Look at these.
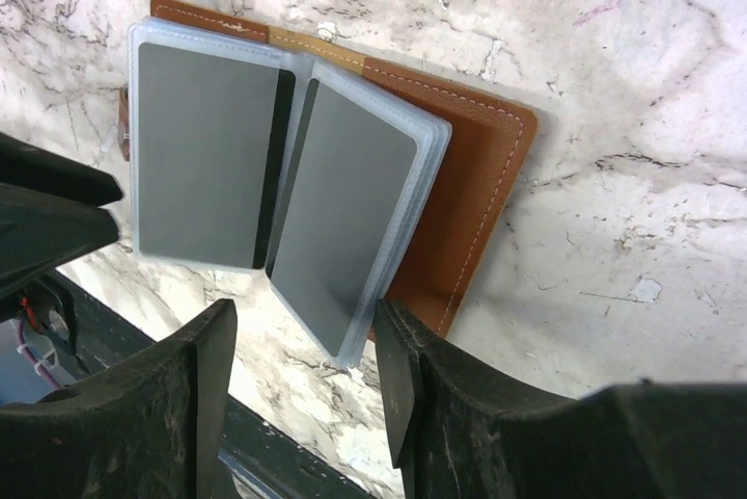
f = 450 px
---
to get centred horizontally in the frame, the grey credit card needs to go right.
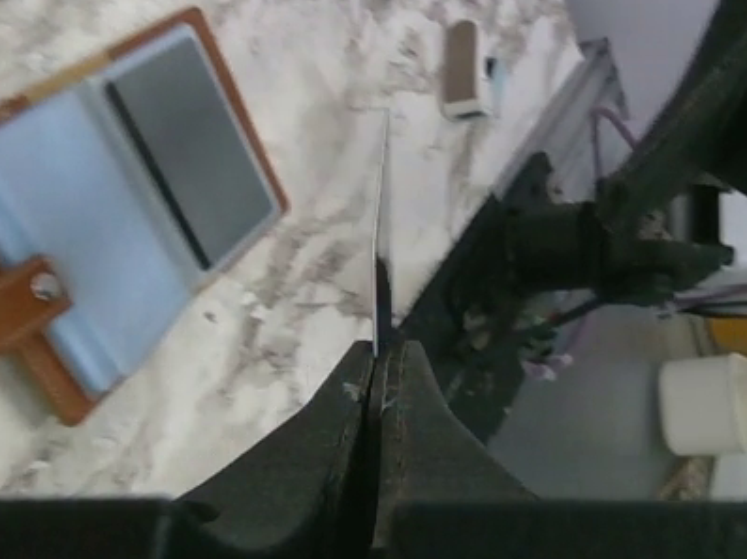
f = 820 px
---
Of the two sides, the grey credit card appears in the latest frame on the left.
